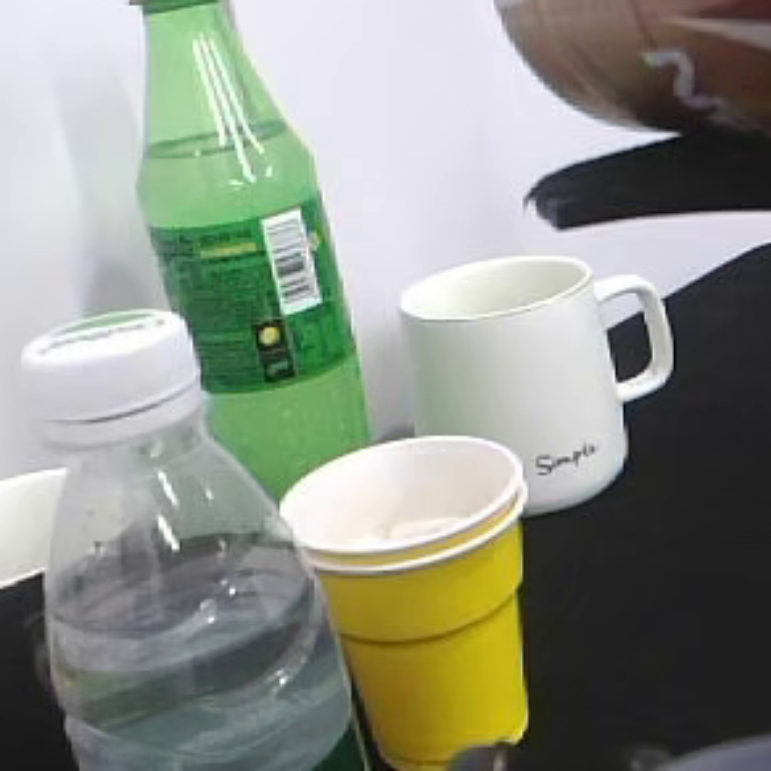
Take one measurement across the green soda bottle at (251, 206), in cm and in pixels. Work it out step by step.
Actual size ≈ 5.8 cm
Endpoints: (149, 232), (318, 190)
Size in pixels = √((318 - 149)² + (232 - 190)²) = 174 px
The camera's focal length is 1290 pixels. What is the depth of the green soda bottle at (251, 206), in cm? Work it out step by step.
Distance from the camera = focal length · actual size / size in pixels = 1290 · 5.8 / 174 = 43.0 cm
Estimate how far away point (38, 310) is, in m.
0.474
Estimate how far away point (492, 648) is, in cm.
37.2
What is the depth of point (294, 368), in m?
0.447
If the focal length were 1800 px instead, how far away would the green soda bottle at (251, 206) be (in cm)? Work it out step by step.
Distance from the camera = focal length · actual size / size in pixels = 1800 · 5.8 / 174 = 60.0 cm
